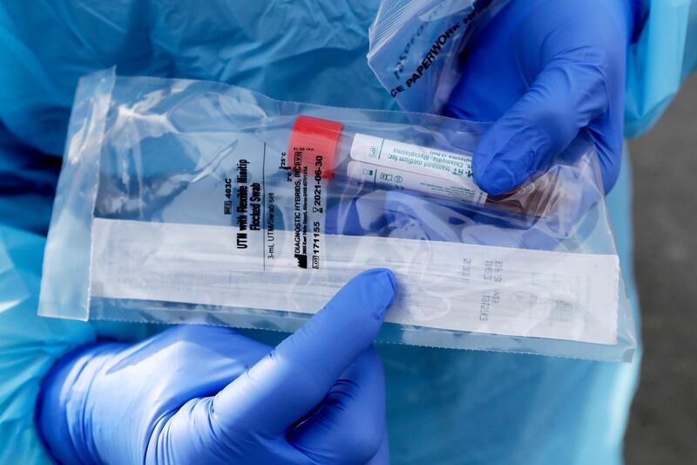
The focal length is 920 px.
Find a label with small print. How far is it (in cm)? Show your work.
Pixel: (420, 165)
Opposite edges: (352, 146), (484, 193)
Apparent size = sqrt((484 - 352)^2 + (193 - 146)^2) = 140 px
Physical size ≈ 4.6 cm
Depth = focal length * physical size / apparent size = 920 * 4.6 / 140 = 30.2 cm
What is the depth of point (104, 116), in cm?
32.8
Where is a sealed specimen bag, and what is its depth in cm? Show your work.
Pixel: (322, 222)
Opposite edges: (61, 183), (619, 266)
Apparent size = sqrt((619 - 61)^2 + (266 - 183)^2) = 564 px
Physical size ≈ 19.0 cm
Depth = focal length * physical size / apparent size = 920 * 19.0 / 564 = 31.0 cm
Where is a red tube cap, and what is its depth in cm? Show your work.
Pixel: (314, 144)
Opposite edges: (312, 117), (321, 176)
Apparent size = sqrt((321 - 312)^2 + (176 - 117)^2) = 60 px
Physical size ≈ 2.0 cm
Depth = focal length * physical size / apparent size = 920 * 2.0 / 60 = 30.7 cm
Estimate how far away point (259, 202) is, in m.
0.313
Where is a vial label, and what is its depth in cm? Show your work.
Pixel: (413, 182)
Opposite edges: (347, 168), (484, 196)
Apparent size = sqrt((484 - 347)^2 + (196 - 168)^2) = 140 px
Physical size ≈ 4.7 cm
Depth = focal length * physical size / apparent size = 920 * 4.7 / 140 = 30.9 cm
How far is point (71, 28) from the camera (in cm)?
33.1
